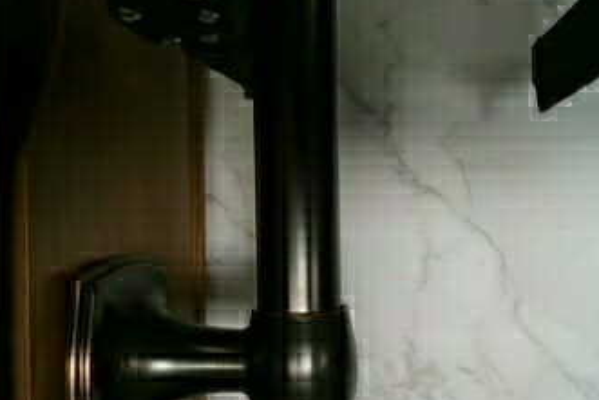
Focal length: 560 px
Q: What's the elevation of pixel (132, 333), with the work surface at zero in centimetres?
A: 8.7 centimeters
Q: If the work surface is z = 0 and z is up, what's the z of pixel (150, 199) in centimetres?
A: 5.4 centimeters
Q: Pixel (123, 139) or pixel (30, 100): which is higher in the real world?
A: pixel (30, 100)
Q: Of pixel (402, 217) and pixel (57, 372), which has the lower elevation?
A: pixel (402, 217)
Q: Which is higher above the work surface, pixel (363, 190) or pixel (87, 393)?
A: pixel (87, 393)
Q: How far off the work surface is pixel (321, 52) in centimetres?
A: 8.0 centimeters
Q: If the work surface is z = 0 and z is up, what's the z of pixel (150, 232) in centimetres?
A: 5.5 centimeters
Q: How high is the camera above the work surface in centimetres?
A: 21.5 centimeters
